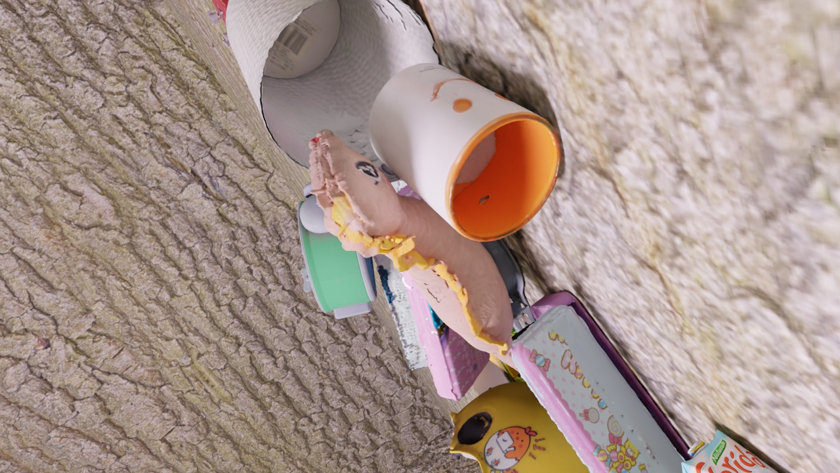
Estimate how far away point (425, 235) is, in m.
0.416
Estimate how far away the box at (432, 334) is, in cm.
63.1
